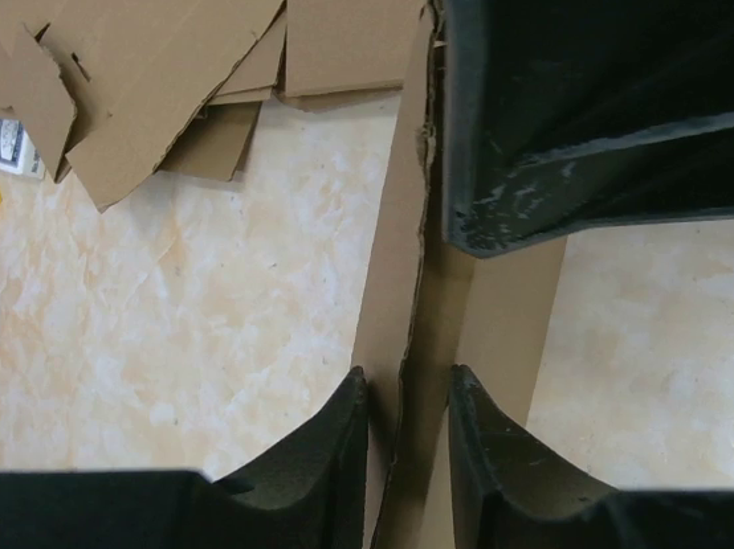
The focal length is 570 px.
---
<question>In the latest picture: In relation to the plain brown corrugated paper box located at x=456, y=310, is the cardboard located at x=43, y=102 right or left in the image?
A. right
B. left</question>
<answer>B</answer>
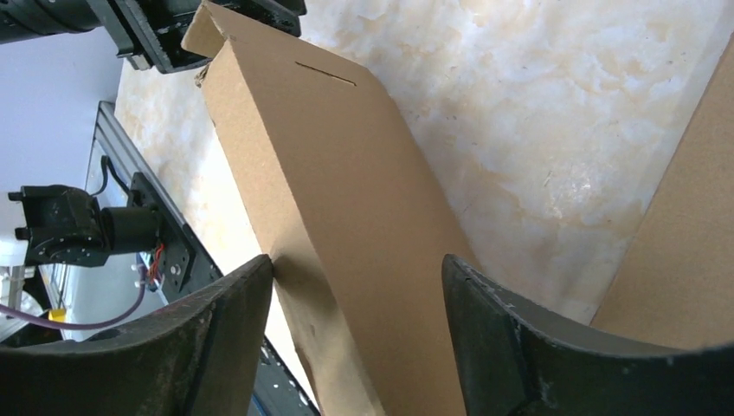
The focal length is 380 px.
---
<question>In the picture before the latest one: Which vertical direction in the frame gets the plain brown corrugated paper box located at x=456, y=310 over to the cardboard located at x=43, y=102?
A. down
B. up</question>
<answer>B</answer>
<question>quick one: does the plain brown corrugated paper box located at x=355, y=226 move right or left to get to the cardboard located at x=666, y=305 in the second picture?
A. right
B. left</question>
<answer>A</answer>
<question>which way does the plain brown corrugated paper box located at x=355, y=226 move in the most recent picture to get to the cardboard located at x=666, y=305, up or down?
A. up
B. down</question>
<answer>B</answer>
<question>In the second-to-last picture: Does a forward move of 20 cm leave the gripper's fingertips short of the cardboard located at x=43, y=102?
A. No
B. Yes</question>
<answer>B</answer>
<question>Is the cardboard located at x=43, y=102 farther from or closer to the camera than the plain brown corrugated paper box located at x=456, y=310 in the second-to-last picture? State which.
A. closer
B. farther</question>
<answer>B</answer>
